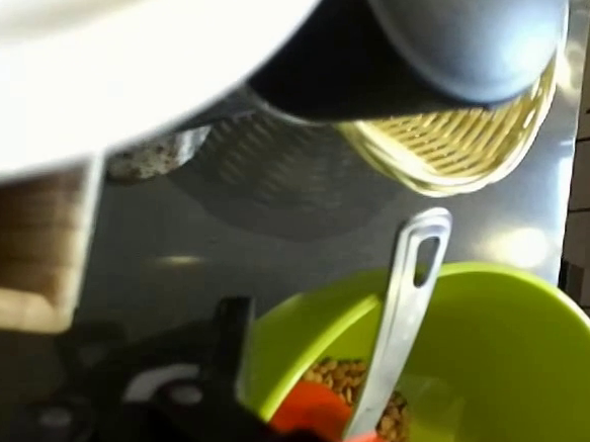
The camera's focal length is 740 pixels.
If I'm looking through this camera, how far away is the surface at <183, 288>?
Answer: 252 millimeters
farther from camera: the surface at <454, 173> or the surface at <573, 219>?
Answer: The surface at <573, 219>
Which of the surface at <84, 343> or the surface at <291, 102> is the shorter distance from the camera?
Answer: The surface at <291, 102>
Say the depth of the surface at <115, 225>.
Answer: 239 millimeters
